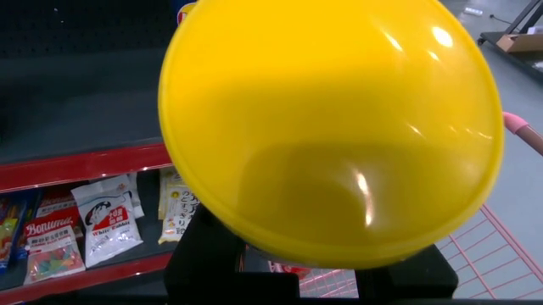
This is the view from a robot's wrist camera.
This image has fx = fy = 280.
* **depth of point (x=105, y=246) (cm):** 70.5
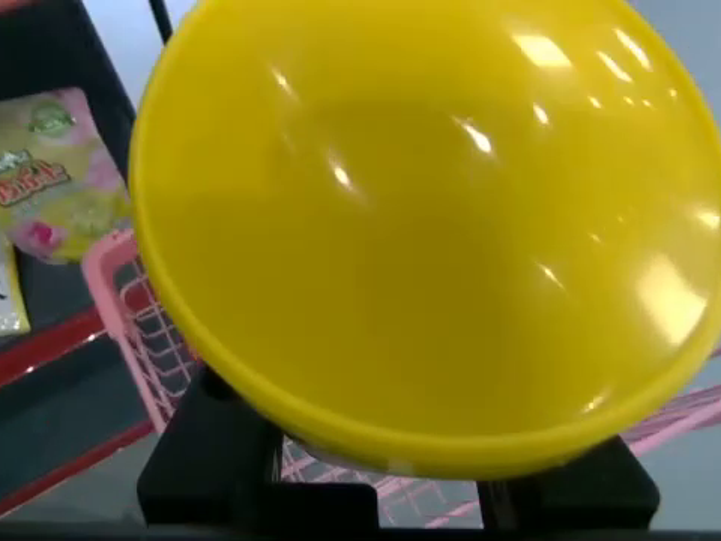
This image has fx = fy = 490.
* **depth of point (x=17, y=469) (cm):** 82.2
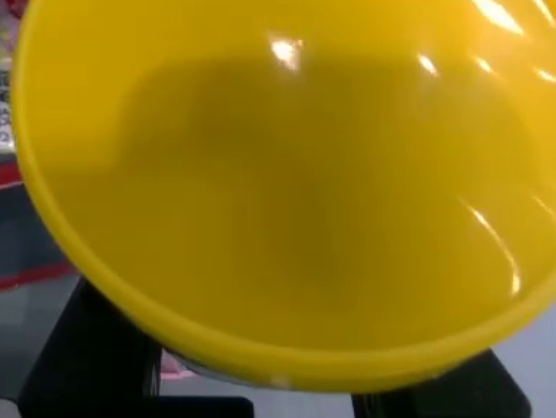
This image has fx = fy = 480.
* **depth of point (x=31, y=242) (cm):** 101.3
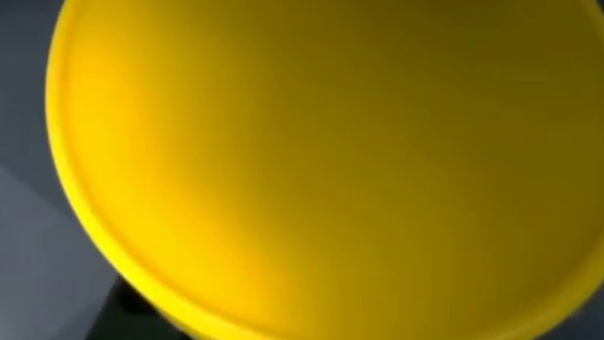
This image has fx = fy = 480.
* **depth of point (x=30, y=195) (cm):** 26.7
